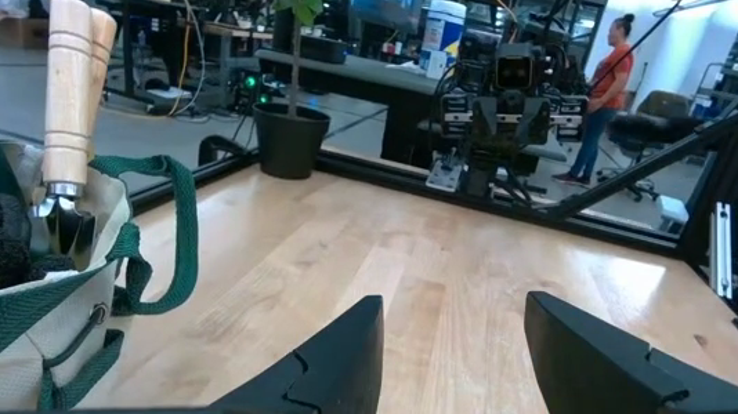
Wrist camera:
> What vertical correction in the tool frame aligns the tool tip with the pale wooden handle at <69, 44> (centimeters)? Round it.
To line the gripper up with the pale wooden handle at <69, 44> in its own frame, it must move 7 cm up.
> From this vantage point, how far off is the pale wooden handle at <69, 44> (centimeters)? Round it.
The pale wooden handle at <69, 44> lies at roughly 21 cm from the camera.
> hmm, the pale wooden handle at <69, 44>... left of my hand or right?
With the gripper as reference, the pale wooden handle at <69, 44> sits to the left.
